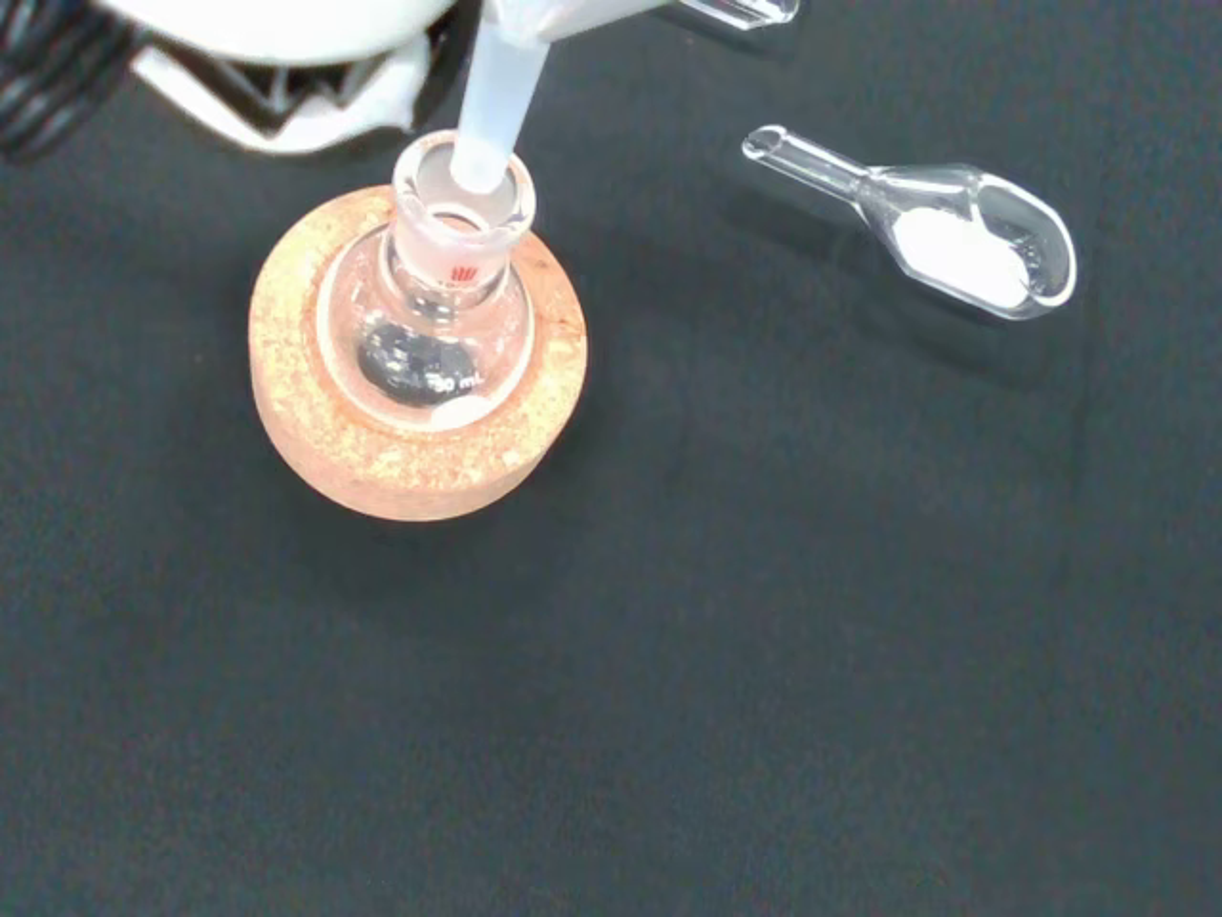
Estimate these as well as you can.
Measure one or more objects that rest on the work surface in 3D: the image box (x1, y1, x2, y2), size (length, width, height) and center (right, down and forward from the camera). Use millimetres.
1. glass weighing funnel: [743, 126, 1077, 319]; [105, 32, 22]; [89, -71, 344] mm

